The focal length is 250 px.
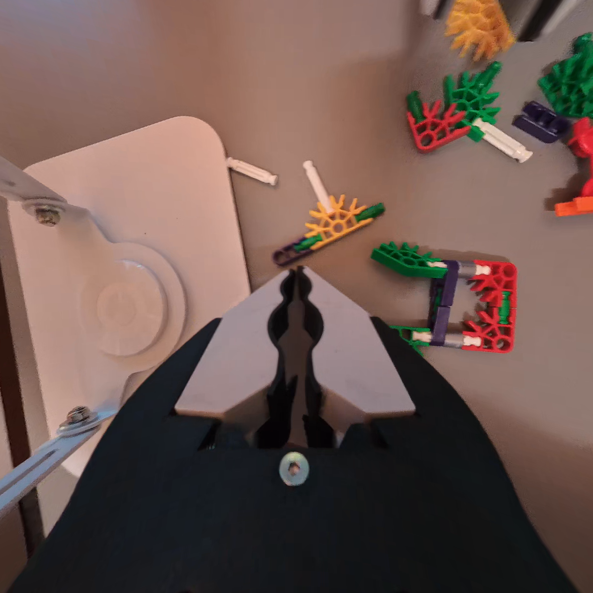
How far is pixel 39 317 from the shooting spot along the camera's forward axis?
17.9 cm

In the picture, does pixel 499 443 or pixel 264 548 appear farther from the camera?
pixel 499 443

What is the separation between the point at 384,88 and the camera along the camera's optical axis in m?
0.142

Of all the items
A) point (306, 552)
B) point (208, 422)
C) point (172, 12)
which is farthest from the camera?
point (172, 12)

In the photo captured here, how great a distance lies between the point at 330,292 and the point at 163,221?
0.125 meters

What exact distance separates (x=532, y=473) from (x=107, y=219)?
0.299 meters

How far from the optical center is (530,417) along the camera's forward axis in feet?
0.444

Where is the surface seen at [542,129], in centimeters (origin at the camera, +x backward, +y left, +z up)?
(-12.6, -12.4, 8.4)

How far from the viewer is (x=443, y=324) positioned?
13.1cm

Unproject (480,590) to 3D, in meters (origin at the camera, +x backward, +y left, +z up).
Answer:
(-0.036, -0.027, -0.043)

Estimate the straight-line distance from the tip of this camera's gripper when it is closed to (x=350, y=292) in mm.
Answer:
35

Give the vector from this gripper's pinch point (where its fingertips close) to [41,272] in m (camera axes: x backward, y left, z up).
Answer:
(-0.025, 0.182, 0.002)

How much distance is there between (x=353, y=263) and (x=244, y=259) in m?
0.067

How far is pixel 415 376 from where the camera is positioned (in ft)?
0.238

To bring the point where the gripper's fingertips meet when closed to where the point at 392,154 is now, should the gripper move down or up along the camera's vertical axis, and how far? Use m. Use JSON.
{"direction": "up", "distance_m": 0.066}

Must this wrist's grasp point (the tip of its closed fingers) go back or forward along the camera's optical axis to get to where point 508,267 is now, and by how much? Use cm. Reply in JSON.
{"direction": "back", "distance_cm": 2.0}

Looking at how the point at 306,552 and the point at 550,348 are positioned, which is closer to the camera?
the point at 306,552

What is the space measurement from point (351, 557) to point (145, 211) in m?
0.192

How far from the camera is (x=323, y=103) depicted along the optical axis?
0.148 metres

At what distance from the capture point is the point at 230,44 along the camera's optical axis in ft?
0.510

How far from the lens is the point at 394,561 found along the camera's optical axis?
0.127 feet

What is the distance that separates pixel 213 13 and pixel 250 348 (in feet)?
0.696

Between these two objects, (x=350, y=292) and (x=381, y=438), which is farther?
(x=350, y=292)

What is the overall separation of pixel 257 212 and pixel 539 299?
0.166m

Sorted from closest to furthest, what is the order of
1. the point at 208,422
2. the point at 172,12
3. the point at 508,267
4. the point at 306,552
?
the point at 306,552, the point at 208,422, the point at 508,267, the point at 172,12

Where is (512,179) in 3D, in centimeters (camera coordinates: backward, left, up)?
(-13.3, -11.6, 6.3)

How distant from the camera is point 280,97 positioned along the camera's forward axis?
152 millimetres
